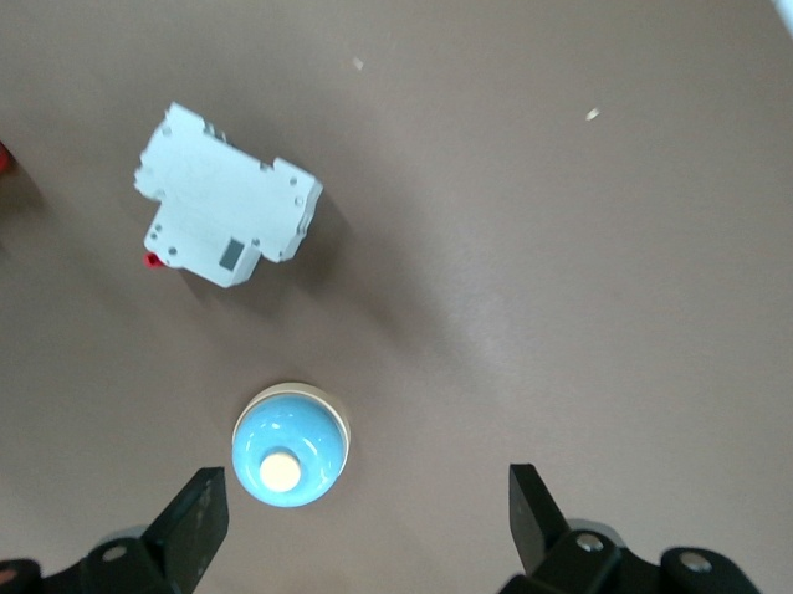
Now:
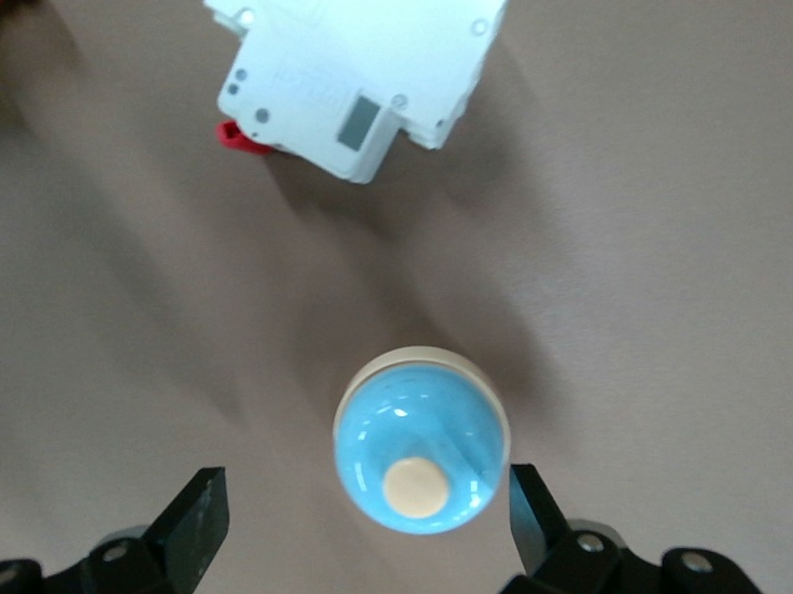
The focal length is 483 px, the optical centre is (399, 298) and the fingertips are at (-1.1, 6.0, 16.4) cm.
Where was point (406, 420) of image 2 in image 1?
[276, 430]
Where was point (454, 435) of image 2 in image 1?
[309, 439]
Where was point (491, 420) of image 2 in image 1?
[334, 428]
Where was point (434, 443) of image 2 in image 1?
[294, 444]
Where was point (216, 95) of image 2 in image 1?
[143, 239]
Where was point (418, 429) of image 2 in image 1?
[283, 436]
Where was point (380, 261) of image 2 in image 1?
[259, 330]
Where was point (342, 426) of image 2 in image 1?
[236, 438]
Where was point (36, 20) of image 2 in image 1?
[12, 180]
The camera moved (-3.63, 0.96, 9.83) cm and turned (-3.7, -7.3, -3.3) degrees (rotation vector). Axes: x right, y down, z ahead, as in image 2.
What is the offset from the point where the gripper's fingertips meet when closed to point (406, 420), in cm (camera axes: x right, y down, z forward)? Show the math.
Same point in image 1: (276, 430)
Lens distortion: small
Without the rotation = (276, 430) rotated by (3.7, 7.3, 3.3) degrees = (335, 389)
Parallax in x = 335 - 406 = -71 px
Pixels from centre = 335 - 399 = -64 px
Depth = (focal length × move right - pixels from centre × move ahead) / parallax = (483 × (-3.63) - (-64) × 9.83) / (-71) = (-1753.29 - (-629.12)) / (-71) = -1124.17 / (-71) = 15.8 cm
Right of the camera = (x - centre x) × depth / focal length = (406 - 399) × 15.8 / 483 = 0.2 cm
Down from the camera = (y - centre y) × depth / focal length = (420 - 298) × 15.8 / 483 = 4.0 cm
Offset = (right, down, depth) - fingertips = (0.2, 4.0, 15.8) - (-1.1, 6.0, 16.4) = (1.3, -2.0, -0.6) cm
Between the fingers? no
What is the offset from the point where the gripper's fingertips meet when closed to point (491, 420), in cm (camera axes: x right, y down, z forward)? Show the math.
Same point in image 1: (334, 428)
Lens distortion: small
Without the rotation = (334, 428) rotated by (3.7, 7.3, 3.3) degrees = (390, 392)
Parallax in x = 390 - 491 = -101 px
Pixels from centre = 390 - 399 = -9 px
Depth = (focal length × move right - pixels from centre × move ahead) / parallax = (483 × (-3.63) - (-9) × 9.83) / (-101) = (-1753.29 - (-88.47)) / (-101) = -1664.82 / (-101) = 16.5 cm
Right of the camera = (x - centre x) × depth / focal length = (491 - 399) × 16.5 / 483 = 3.1 cm
Down from the camera = (y - centre y) × depth / focal length = (420 - 298) × 16.5 / 483 = 4.2 cm
Offset = (right, down, depth) - fingertips = (3.1, 4.2, 16.5) - (-1.1, 6.0, 16.4) = (4.2, -1.8, 0.1) cm
Between the fingers? maybe
